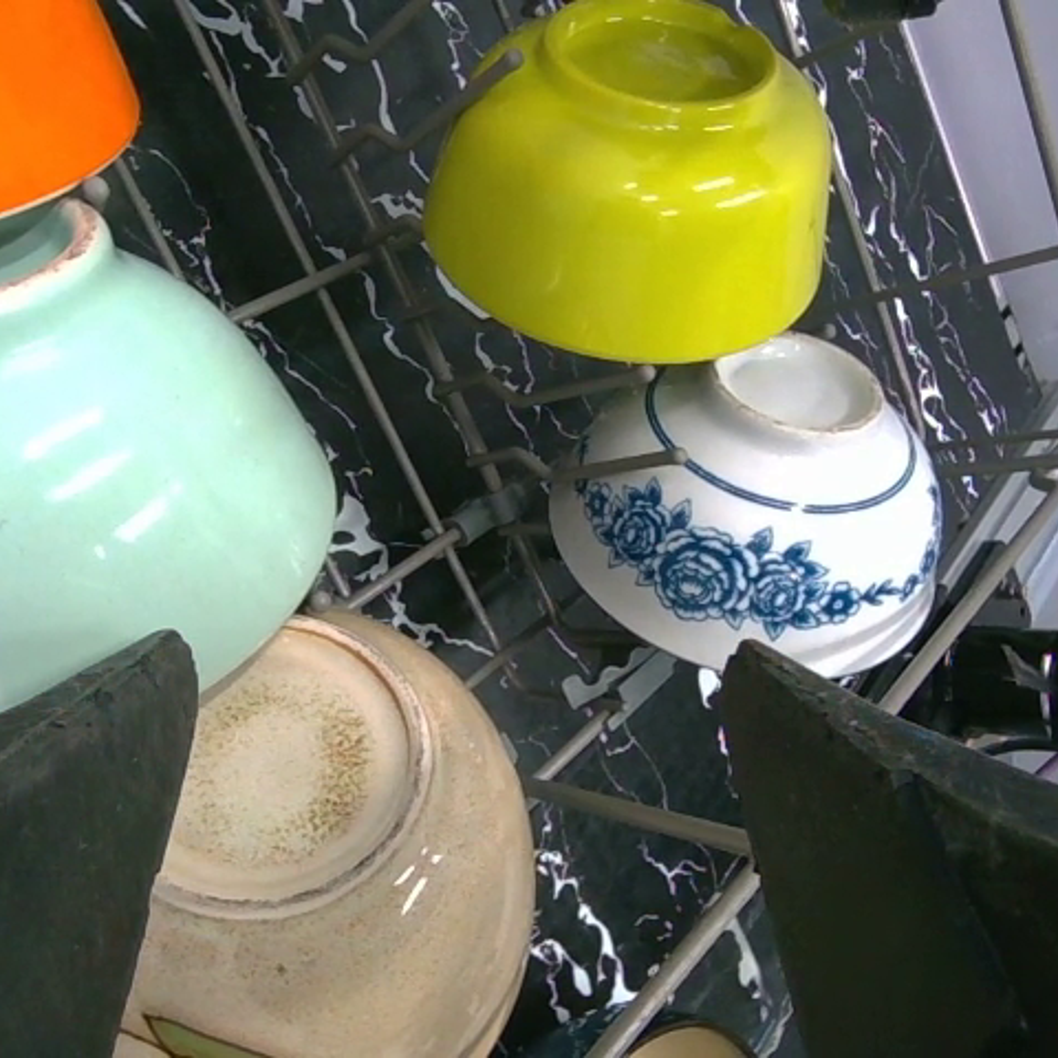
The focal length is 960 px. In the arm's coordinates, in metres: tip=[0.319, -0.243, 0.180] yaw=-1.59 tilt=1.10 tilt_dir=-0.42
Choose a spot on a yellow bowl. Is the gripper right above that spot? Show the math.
Yellow bowl: pixel (633, 170)
Spot straight below the gripper: (323, 646)
Offset right in the picture ≈ 0.065 m
Offset up in the picture ≈ 0.106 m
Picture right, in the arm's axes = (cos(yaw), sin(yaw)) = (cos(-1.59), sin(-1.59)) = (-0.019, -1.000)
Picture up, in the arm's axes = (-sin(yaw), cos(yaw)) = (1.000, -0.019)
Move = offset right × picture right + offset up × picture up = 0.065 × (-0.019, -1.000) + 0.106 × (1.000, -0.019) = (0.105, -0.067) m
Goal = tip + move = (0.319, -0.243) + (0.105, -0.067) = (0.424, -0.310) m
Distance to move = √(0.105² + (-0.067)²) = 0.125 m
Lined up (within 0.02 m)? 0.125 ≥ 0.02, so no
